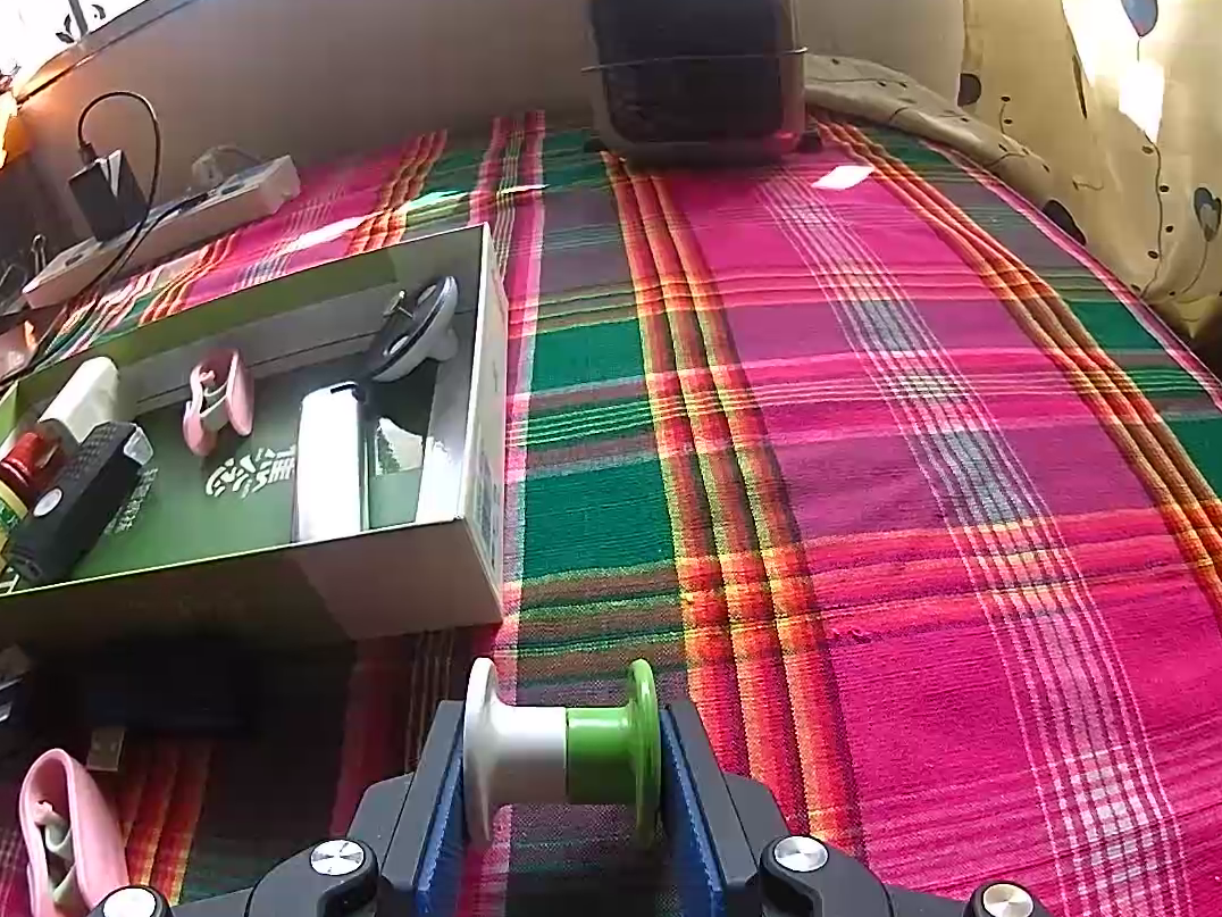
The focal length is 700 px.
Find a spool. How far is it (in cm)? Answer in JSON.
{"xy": [521, 751], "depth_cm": 10.5}
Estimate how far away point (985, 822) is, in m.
0.108
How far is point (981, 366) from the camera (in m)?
0.193
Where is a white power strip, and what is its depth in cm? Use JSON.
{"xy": [257, 192], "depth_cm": 41.3}
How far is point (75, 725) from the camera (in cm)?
15.5
